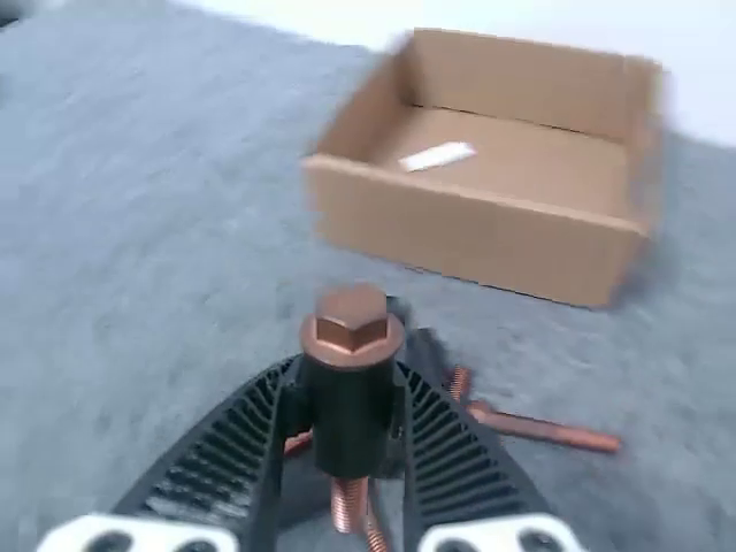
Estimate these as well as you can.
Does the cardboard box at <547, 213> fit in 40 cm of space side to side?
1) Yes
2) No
1) Yes

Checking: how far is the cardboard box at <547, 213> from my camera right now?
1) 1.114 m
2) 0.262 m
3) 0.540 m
2) 0.262 m

